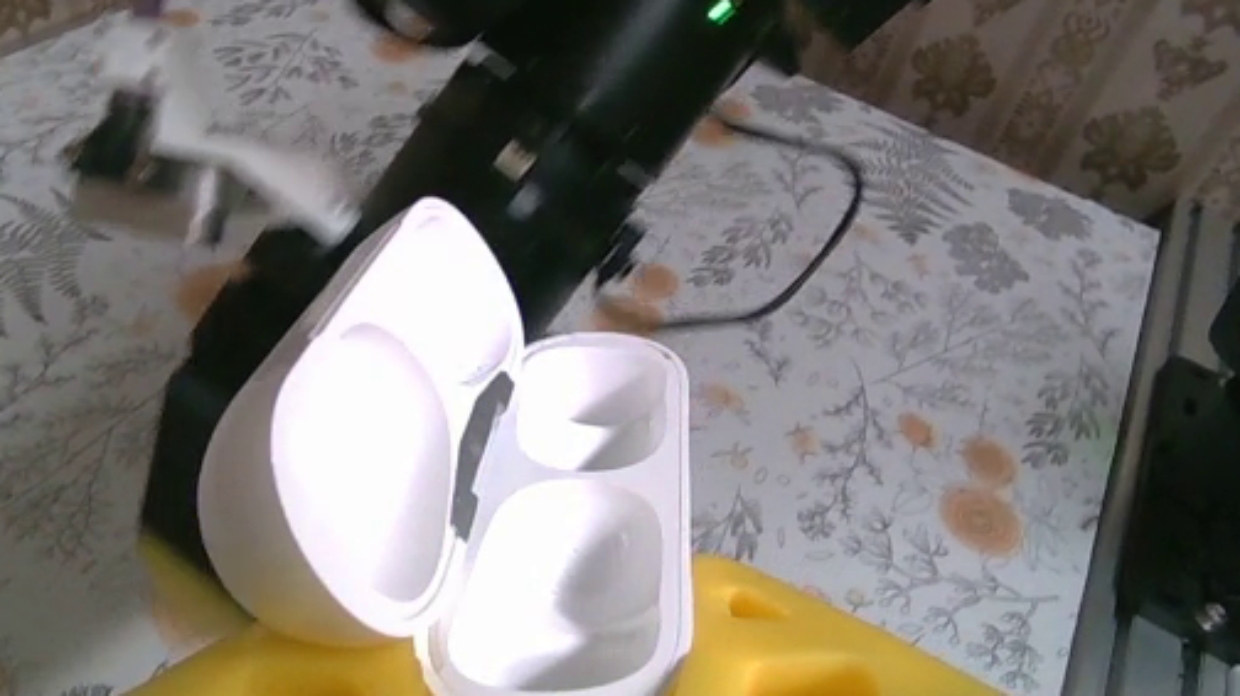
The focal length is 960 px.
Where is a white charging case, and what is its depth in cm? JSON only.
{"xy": [446, 485], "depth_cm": 8.3}
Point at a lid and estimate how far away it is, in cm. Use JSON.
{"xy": [343, 461], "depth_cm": 7.4}
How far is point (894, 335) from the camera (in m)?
0.56
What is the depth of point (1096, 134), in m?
0.73
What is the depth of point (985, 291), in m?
0.60
